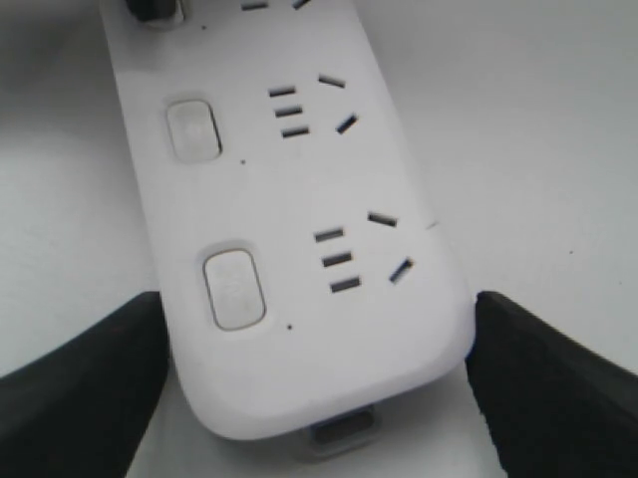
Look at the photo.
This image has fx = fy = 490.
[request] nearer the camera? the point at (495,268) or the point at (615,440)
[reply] point at (615,440)
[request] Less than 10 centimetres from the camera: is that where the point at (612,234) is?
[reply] No.
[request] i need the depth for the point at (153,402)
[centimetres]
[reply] 11.1
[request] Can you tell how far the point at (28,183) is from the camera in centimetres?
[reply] 13.8
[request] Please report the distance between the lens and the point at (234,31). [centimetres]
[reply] 12.2
